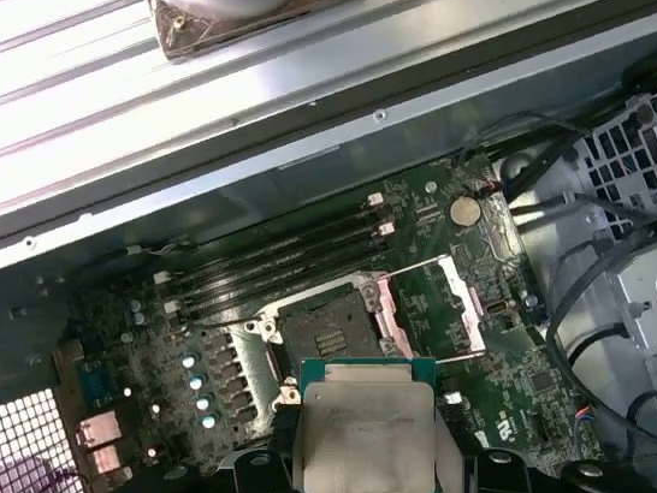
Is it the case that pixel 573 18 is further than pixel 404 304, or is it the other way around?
pixel 404 304

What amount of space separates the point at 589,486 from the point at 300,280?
0.233m

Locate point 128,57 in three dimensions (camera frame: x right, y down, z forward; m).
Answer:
(-0.152, -0.144, 0.362)

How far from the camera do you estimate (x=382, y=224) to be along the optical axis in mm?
304

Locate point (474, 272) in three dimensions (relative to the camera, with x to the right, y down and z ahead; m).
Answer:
(0.098, 0.017, 0.317)

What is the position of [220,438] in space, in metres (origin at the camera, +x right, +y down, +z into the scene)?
(-0.071, 0.127, 0.317)

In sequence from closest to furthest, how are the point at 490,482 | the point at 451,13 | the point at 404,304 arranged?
the point at 490,482
the point at 404,304
the point at 451,13

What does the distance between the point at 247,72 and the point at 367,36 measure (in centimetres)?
9.5

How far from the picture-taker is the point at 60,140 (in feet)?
1.184

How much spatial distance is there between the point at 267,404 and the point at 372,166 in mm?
169

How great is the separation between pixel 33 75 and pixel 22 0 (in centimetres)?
6.0

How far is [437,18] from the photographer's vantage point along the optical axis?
0.352 metres

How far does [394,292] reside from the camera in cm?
31.8

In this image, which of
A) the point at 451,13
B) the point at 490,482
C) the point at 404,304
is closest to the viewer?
the point at 490,482

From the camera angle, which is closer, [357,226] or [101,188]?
[101,188]

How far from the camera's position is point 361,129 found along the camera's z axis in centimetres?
17.6

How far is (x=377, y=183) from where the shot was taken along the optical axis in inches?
12.72

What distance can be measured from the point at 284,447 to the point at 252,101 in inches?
11.32

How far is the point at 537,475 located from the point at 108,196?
16.3 cm

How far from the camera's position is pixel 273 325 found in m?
0.314

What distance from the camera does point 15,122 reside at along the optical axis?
1.185 ft

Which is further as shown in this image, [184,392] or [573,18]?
[184,392]

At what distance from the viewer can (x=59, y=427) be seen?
283 millimetres
